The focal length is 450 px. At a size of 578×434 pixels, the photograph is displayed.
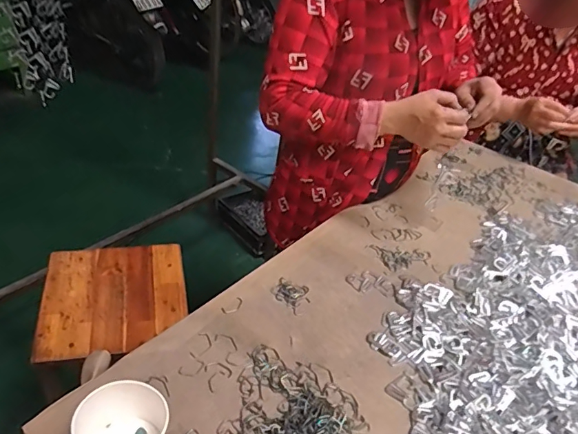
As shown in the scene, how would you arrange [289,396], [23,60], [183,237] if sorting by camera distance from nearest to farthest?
[289,396] < [23,60] < [183,237]

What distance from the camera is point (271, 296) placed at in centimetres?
71.6

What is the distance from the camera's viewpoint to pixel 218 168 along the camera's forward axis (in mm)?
2088

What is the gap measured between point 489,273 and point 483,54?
0.791 m

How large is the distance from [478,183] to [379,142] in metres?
0.356

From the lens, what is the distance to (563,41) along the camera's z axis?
130.1 cm

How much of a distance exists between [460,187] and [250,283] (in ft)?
1.996

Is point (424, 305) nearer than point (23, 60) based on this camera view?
Yes

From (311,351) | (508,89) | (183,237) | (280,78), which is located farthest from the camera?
(183,237)

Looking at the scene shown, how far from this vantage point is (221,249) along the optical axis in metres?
2.065

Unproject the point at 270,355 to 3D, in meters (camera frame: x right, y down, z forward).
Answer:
(-0.026, 0.194, 0.620)

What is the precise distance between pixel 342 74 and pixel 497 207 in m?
0.472

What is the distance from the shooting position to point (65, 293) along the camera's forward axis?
88.8 cm

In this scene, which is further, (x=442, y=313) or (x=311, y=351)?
(x=442, y=313)

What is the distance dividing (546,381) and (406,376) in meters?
0.196

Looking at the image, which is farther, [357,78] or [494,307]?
[357,78]

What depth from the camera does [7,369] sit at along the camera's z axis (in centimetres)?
143.3

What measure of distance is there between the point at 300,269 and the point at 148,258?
400mm

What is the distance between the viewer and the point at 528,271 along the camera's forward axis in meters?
0.814

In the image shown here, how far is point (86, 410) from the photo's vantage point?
1.470 feet

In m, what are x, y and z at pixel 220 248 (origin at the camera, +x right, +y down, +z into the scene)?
(-0.315, 0.146, 2.067)

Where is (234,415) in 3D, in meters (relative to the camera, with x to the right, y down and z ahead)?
(-0.067, 0.245, 0.542)

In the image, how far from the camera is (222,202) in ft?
7.157
